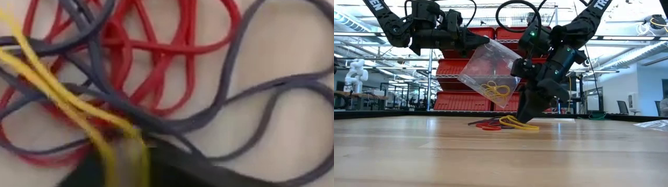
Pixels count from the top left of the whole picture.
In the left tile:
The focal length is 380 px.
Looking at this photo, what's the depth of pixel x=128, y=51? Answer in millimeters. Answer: Around 112 mm.
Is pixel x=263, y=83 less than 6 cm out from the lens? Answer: No.
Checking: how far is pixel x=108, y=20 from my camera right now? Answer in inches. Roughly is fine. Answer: Around 4 in.
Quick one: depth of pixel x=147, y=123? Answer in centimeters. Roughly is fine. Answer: Around 11 cm.
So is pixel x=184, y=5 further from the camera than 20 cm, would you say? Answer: No.
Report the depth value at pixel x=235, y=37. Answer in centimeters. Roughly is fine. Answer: Around 13 cm.
